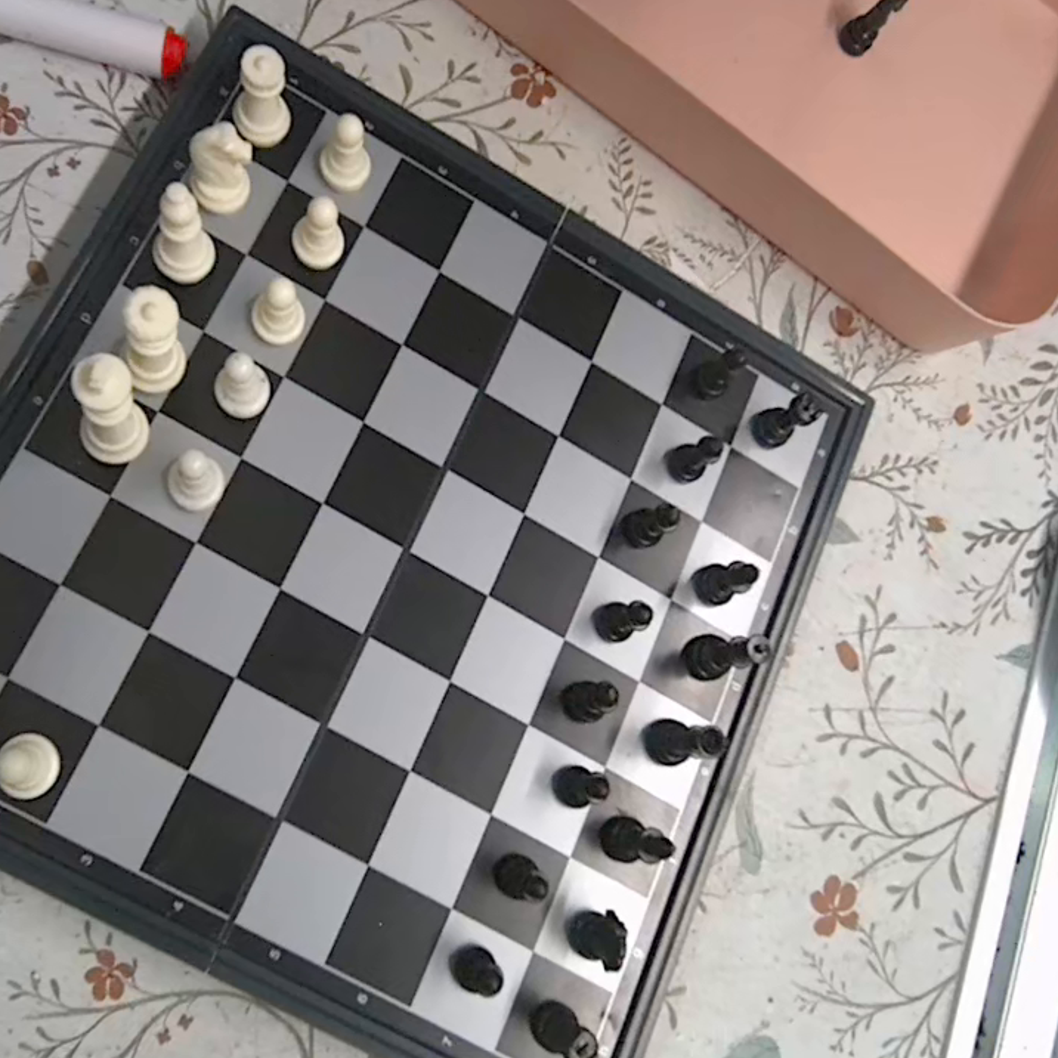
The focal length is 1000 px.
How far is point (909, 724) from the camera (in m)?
0.353
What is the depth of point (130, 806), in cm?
27.4
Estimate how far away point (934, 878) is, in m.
0.345
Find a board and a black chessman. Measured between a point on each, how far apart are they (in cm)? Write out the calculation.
Board: pixel (288, 667), depth ~ 28.9 cm
Black chessman: pixel (593, 931), depth ~ 28.3 cm
Offset in the image plane ~ 11.2 cm
Depth offset = 28.9 - 28.3 = 0.6 cm
Straight-line distance = sqrt(offset in the image plane**2 + depth offset**2) = sqrt(11.2**2 + 0.6**2) = 11.2 cm
